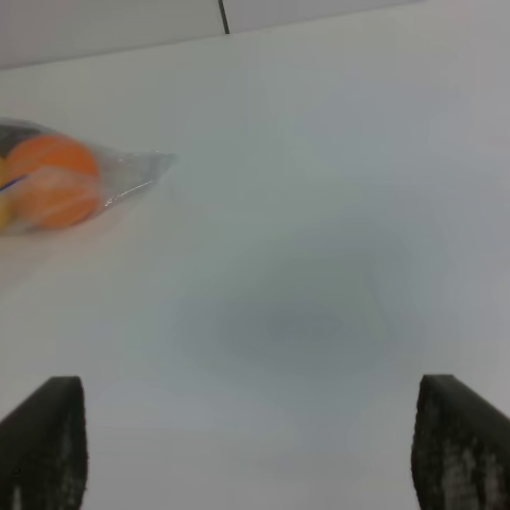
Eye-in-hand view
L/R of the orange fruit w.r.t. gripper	left
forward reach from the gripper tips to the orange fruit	39 centimetres
